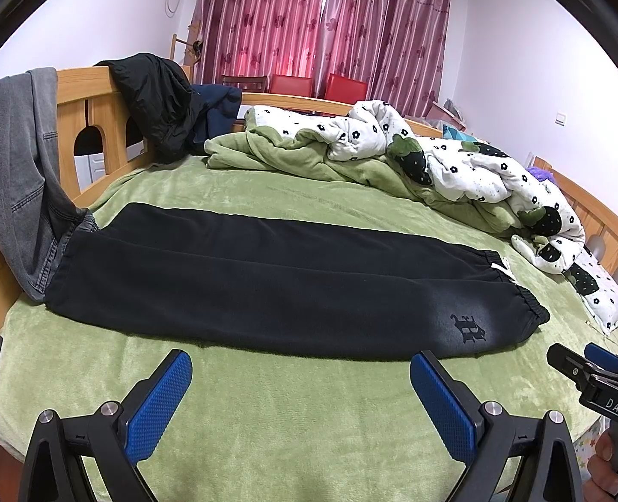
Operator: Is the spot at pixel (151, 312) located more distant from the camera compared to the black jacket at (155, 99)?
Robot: No
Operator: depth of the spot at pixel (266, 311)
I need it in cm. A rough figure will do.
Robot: 33 cm
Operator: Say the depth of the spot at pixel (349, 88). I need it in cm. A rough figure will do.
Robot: 197 cm
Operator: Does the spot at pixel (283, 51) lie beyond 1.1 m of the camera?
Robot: Yes
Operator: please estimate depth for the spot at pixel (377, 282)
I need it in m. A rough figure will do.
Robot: 0.40 m
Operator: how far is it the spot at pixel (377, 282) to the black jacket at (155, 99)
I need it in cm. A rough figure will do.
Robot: 81 cm
